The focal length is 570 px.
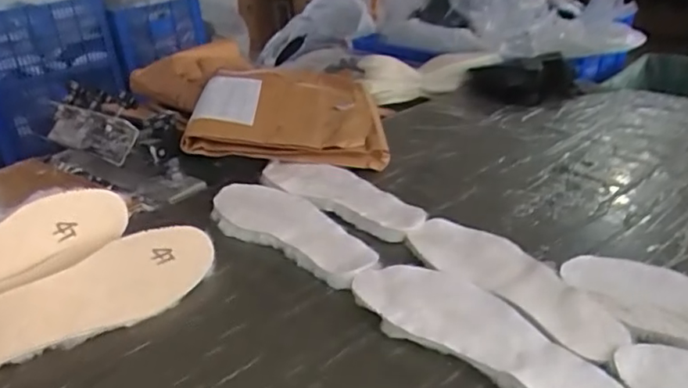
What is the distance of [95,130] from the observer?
873mm

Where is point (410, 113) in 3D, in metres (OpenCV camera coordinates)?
(0.120, -0.147, 1.043)

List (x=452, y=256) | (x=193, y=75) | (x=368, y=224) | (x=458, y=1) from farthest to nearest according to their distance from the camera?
(x=458, y=1)
(x=193, y=75)
(x=368, y=224)
(x=452, y=256)

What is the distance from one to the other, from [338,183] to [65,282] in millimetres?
353

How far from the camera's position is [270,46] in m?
1.736

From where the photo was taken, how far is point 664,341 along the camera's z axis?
47.2 cm

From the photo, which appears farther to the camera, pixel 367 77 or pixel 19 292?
pixel 367 77

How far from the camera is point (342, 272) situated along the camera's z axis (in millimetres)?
581

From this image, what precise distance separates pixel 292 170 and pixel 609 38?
2.432 ft

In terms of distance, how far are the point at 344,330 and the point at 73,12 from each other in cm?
235.6

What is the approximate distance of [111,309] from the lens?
542 mm

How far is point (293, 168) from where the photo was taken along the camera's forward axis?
815 mm

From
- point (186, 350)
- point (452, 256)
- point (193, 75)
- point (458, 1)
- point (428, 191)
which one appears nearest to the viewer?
point (186, 350)

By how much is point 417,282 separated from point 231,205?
0.290 metres

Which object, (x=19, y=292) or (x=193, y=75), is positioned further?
(x=193, y=75)

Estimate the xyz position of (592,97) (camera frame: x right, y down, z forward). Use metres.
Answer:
(0.442, -0.172, 1.018)

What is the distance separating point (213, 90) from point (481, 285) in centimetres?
64.7

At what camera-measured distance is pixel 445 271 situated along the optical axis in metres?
0.580

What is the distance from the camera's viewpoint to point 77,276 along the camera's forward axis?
0.558 meters

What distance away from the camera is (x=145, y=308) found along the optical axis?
55.2cm

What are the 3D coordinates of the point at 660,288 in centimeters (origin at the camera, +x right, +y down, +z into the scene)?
(28.9, 8.6, 52.3)

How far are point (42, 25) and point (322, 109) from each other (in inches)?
77.94

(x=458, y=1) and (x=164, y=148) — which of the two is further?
(x=458, y=1)
